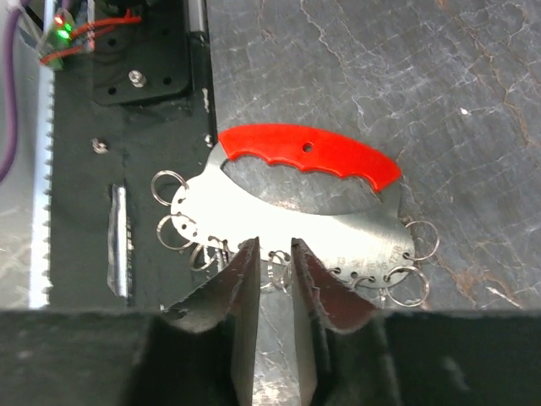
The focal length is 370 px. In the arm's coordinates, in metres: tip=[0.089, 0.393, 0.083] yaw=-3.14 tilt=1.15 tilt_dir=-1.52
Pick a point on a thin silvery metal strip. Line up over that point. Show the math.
Thin silvery metal strip: at (40, 283)
Spot straight below the gripper: (288, 263)
Error right in the image: about -0.160 m
Error up in the image: about -0.012 m
Image right, in the arm's axes = (cos(yaw), sin(yaw)) = (cos(-3.14), sin(-3.14)) = (-1.000, -0.002)
Image up, in the arm's axes = (-sin(yaw), cos(yaw)) = (0.002, -1.000)
Move = error right * image right + error up * image up = -0.160 * (-1.000, -0.002) + (-0.012) * (0.002, -1.000) = (0.160, 0.012) m
Goal = tip + move = (0.089, 0.393) + (0.160, 0.012) = (0.249, 0.405) m
Length of the move = sqrt(0.160^2 + 0.012^2) = 0.160 m
Already lined up (within 0.02 m)? 0.160 >= 0.02, so no
